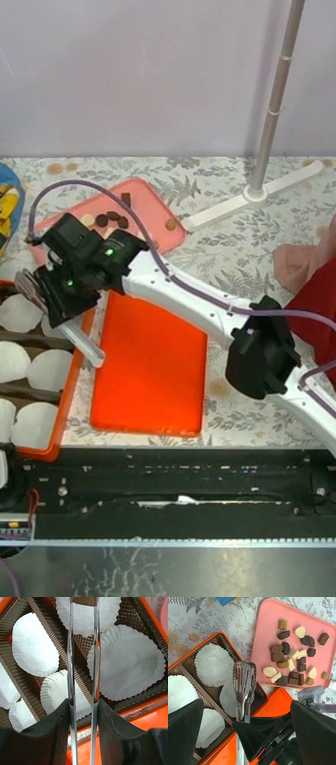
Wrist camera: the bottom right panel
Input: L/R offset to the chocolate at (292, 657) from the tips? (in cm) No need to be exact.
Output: 12 to the right
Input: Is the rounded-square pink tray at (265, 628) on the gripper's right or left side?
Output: right
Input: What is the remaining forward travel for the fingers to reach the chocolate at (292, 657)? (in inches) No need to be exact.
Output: 10
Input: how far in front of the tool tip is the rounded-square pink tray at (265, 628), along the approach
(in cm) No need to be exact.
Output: 29
